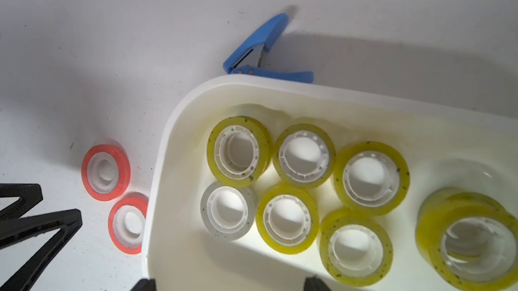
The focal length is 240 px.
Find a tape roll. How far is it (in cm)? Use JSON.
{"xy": [239, 141], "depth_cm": 19.7}
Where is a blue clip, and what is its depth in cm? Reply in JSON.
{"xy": [244, 60], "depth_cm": 19.3}
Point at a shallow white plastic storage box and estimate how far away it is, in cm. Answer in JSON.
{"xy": [230, 287], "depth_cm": 21.1}
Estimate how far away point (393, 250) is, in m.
0.183
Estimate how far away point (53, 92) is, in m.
0.269
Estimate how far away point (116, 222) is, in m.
0.247
